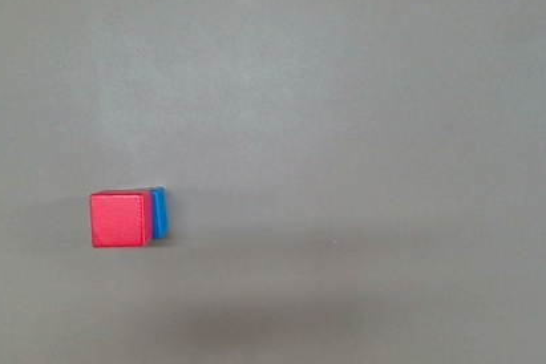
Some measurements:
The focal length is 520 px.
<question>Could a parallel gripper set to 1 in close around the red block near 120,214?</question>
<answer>No</answer>
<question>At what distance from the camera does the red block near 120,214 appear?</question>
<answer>~18.4 in</answer>
